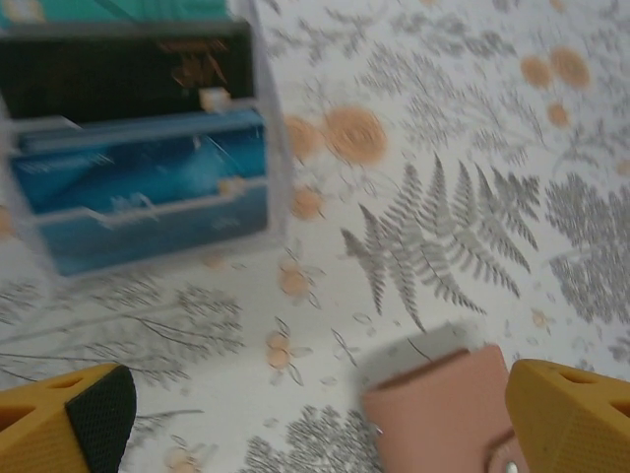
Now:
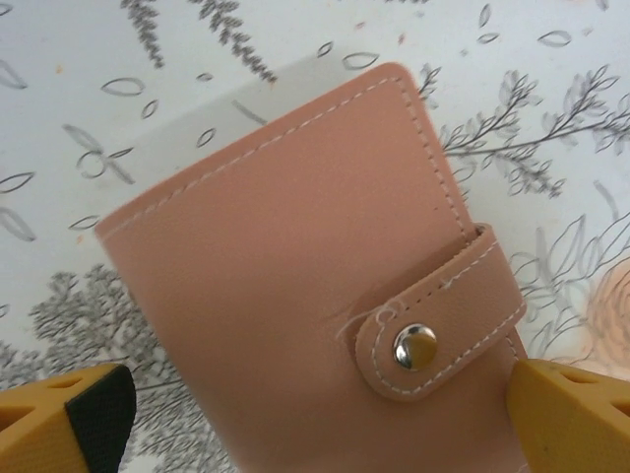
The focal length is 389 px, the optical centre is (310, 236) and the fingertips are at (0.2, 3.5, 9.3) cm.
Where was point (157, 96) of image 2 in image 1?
[376, 327]
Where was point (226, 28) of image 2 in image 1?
[409, 304]
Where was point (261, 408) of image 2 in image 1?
out of view
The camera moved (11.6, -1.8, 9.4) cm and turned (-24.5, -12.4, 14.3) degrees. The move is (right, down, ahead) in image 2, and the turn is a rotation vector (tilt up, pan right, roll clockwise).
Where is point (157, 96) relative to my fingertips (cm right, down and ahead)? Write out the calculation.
Match in image 1: (376, 327)
Lens distortion: small
With the camera's turn undone = (376, 327) rotated by (24.5, 12.4, -14.3) degrees = (469, 128)
Disparity in x = 469 - 157 = 312 px
Pixels from centre = 469 - 310 = 159 px
Depth = (focal length * move right - pixels from centre * move ahead) / disparity = (389 * 11.6 - 159 * 9.4) / 312 = (4512.4 - 1494.6) / 312 = 3017.8 / 312 = 9.7 cm
Right of the camera = (x - centre x) * depth / focal length = (157 - 310) * 9.7 / 389 = -3.8 cm
Down from the camera = (y - centre y) * depth / focal length = (96 - 236) * 9.7 / 389 = -3.5 cm
From the fingertips = (right, down, depth) - fingertips = (-3.8, -3.5, 9.7) - (0.2, 3.5, 9.3) = (-4.0, -7.0, 0.4) cm
Between the fingers? no
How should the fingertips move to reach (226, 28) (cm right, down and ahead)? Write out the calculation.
Match in image 1: (409, 304)
Lens distortion: small
With the camera's turn undone = (409, 304) rotated by (24.5, 12.4, -14.3) degrees = (504, 92)
Disparity in x = 504 - 226 = 278 px
Pixels from centre = 504 - 310 = 194 px
Depth = (focal length * move right - pixels from centre * move ahead) / disparity = (389 * 11.6 - 194 * 9.4) / 278 = (4512.4 - 1823.6) / 278 = 2688.8 / 278 = 9.7 cm
Right of the camera = (x - centre x) * depth / focal length = (226 - 310) * 9.7 / 389 = -2.1 cm
Down from the camera = (y - centre y) * depth / focal length = (28 - 236) * 9.7 / 389 = -5.2 cm
From the fingertips = (right, down, depth) - fingertips = (-2.1, -5.2, 9.7) - (0.2, 3.5, 9.3) = (-2.3, -8.7, 0.4) cm
Between the fingers? no
